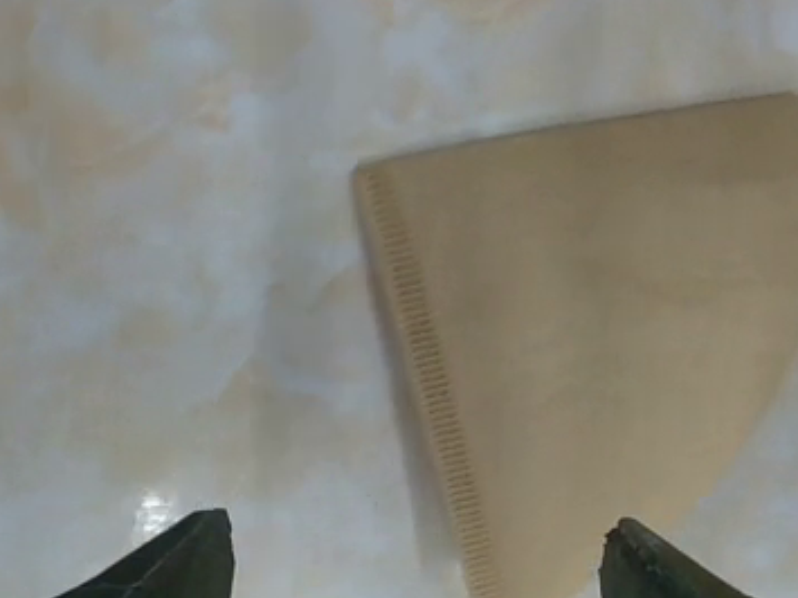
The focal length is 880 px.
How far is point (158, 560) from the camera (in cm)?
11.8
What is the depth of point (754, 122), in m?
0.222
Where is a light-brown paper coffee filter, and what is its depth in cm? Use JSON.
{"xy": [601, 288], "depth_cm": 22.2}
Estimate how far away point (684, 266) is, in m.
0.227
